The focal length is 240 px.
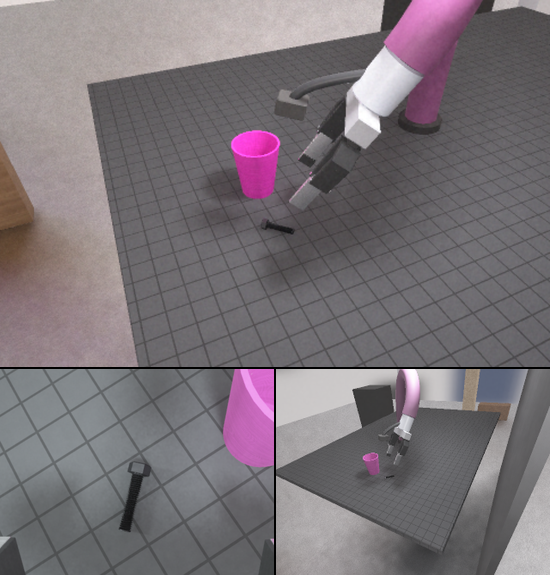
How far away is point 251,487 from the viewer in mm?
182

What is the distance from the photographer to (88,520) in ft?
0.648

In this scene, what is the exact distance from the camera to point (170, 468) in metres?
0.195

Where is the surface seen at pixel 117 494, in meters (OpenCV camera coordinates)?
(-0.015, 0.018, 0.198)

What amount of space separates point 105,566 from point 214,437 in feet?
0.440

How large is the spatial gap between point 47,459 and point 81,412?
1.97 inches

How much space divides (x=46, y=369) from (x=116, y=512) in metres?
0.147

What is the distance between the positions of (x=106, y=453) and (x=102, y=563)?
0.290ft

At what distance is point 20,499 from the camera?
8.25 inches

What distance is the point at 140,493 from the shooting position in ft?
0.639

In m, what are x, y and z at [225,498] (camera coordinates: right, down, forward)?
(0.069, 0.021, 0.184)

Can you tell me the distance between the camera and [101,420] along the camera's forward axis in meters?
0.211

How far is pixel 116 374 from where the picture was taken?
21.7 cm

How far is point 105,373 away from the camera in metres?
0.219

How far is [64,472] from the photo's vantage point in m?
0.208

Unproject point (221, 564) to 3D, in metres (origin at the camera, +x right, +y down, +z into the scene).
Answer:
(0.063, 0.069, 0.176)
